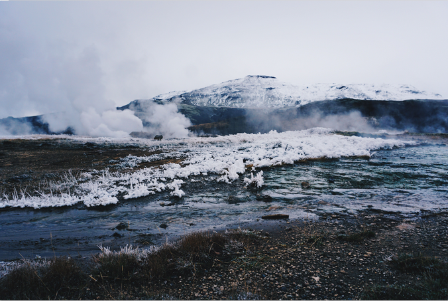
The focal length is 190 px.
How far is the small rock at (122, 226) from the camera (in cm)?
539.5
